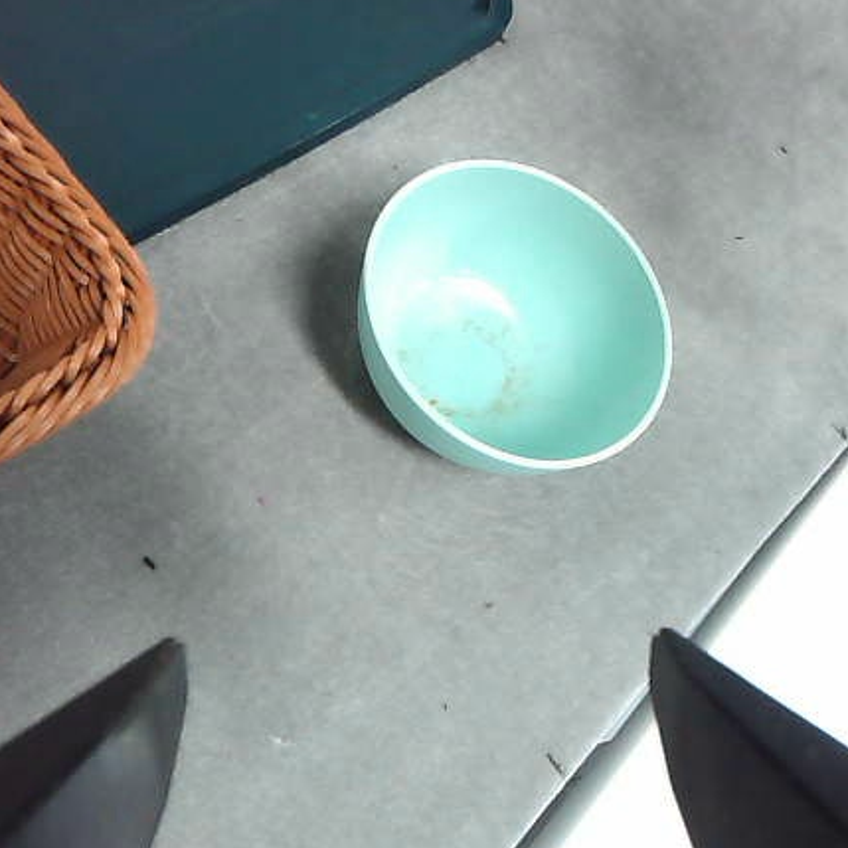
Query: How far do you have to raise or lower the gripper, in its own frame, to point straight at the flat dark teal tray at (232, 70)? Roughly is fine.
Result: Up 9cm
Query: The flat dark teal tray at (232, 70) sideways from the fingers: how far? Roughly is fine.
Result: Left 8cm
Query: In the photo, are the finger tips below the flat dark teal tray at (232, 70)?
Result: Yes
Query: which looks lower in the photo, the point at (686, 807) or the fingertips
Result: The point at (686, 807)
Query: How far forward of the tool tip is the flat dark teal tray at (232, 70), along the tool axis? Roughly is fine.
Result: ~29cm
